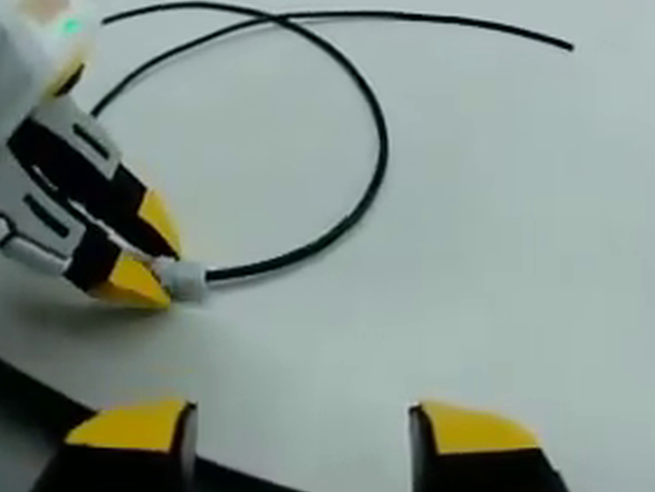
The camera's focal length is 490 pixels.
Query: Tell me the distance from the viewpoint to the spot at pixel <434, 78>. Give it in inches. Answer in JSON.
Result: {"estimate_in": 15}
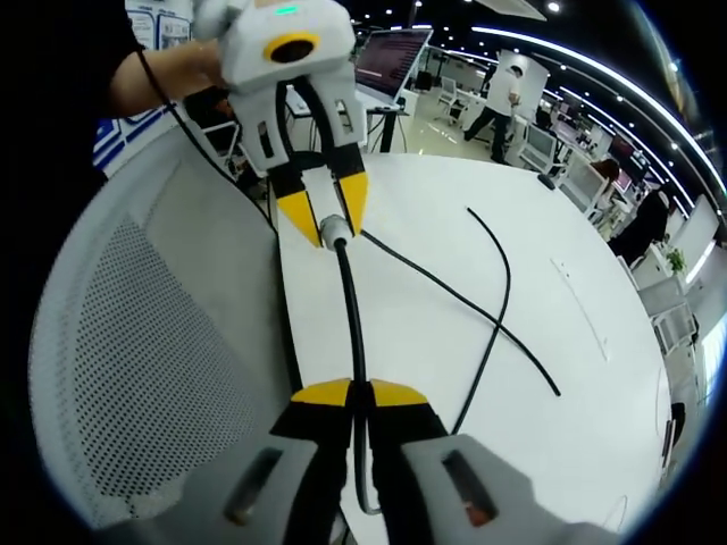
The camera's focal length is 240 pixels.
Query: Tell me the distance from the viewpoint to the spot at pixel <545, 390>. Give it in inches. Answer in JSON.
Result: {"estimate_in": 10}
